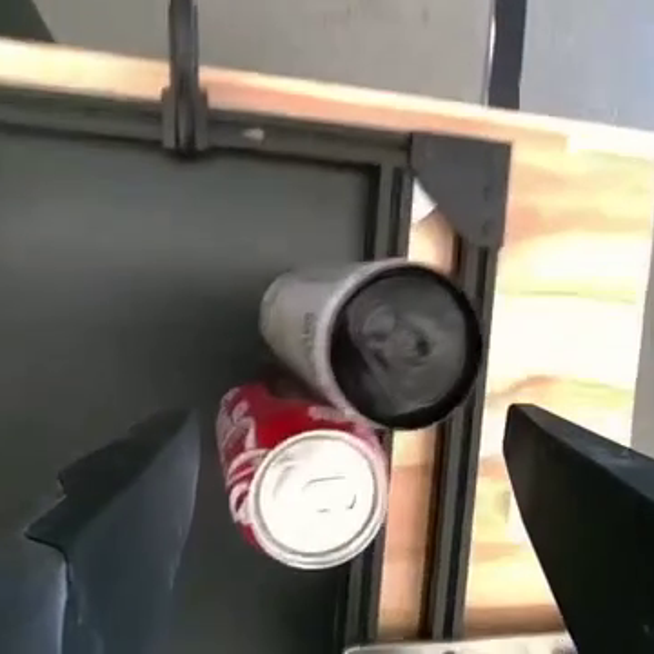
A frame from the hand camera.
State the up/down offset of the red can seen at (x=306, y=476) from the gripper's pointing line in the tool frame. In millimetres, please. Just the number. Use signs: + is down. +72
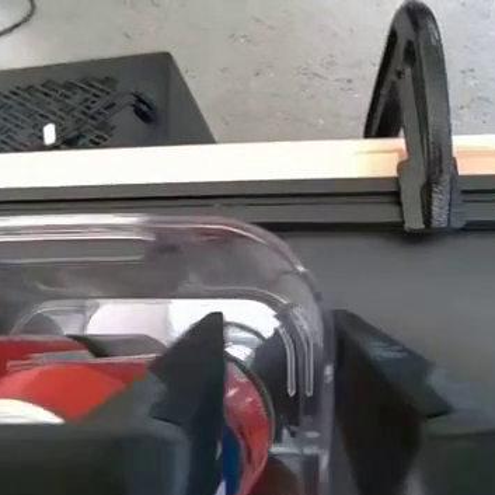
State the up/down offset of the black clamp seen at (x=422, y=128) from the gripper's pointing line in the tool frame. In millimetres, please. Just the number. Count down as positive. -40
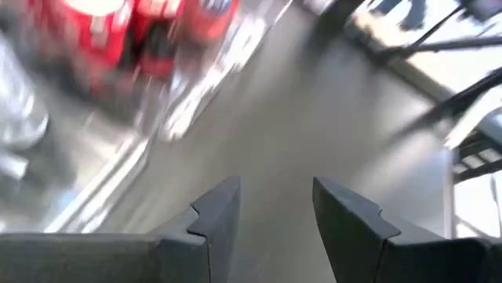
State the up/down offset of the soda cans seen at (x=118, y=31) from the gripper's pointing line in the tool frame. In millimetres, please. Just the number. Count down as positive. -76
